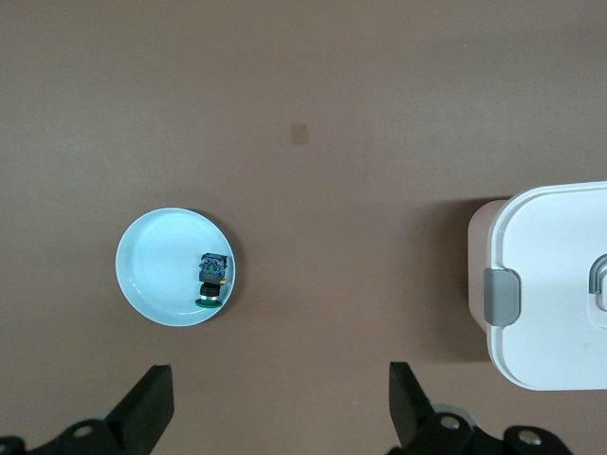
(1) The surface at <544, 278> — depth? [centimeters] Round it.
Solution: 40 cm
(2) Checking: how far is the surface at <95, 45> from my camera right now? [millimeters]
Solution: 534 mm
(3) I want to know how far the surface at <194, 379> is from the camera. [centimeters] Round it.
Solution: 60 cm
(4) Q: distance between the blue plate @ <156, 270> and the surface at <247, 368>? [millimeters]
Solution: 212 mm
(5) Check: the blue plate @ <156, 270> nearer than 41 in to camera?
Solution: Yep
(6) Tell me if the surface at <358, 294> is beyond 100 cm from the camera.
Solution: Nope
